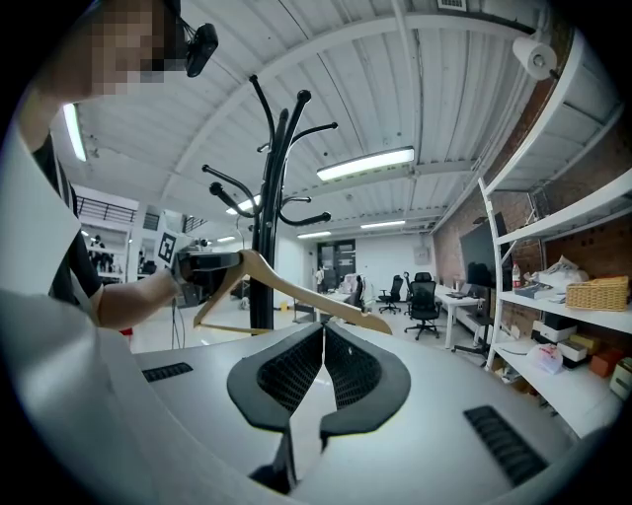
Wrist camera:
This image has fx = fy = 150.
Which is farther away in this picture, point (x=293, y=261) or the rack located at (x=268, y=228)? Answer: Point (x=293, y=261).
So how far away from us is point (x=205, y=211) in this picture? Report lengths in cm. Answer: 338.1 cm.
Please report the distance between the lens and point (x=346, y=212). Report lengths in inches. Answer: 162.4 in.
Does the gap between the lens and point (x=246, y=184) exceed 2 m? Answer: Yes.
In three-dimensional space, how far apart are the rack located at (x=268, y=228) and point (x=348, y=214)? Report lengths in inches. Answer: 165.5 in.
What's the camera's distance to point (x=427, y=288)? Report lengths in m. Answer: 2.518 m.
